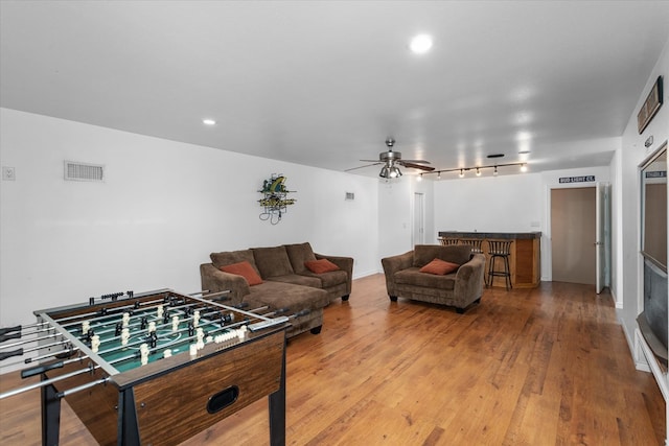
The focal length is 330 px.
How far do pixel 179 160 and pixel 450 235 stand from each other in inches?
203

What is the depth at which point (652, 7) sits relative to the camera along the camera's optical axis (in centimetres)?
155

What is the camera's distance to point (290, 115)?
123 inches

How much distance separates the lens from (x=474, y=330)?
3.86 meters

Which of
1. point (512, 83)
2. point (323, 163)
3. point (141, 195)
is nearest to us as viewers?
point (512, 83)

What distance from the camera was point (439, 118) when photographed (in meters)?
3.26

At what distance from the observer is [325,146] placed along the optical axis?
14.7ft

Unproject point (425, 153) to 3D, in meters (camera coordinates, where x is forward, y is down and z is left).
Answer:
(4.92, -1.05, -1.37)

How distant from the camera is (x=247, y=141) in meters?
4.19

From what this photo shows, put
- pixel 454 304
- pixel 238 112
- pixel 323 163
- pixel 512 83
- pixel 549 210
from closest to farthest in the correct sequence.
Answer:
1. pixel 512 83
2. pixel 238 112
3. pixel 454 304
4. pixel 323 163
5. pixel 549 210

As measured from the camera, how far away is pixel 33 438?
2.06 metres

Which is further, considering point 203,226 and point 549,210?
point 549,210

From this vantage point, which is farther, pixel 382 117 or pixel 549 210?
pixel 549 210

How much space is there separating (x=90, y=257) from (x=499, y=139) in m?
4.85

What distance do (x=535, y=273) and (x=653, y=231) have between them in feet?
14.3

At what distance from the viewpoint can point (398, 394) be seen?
249 cm

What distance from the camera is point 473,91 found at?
2.57 meters

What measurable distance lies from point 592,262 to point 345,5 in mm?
7500

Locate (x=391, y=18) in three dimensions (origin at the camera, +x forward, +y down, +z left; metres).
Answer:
(1.62, -1.01, -0.28)

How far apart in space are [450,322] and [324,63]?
3442 mm

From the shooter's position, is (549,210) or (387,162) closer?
(387,162)

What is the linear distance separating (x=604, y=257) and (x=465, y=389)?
16.2 feet

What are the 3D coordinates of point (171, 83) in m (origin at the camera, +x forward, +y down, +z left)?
(2.39, -1.02, 1.18)
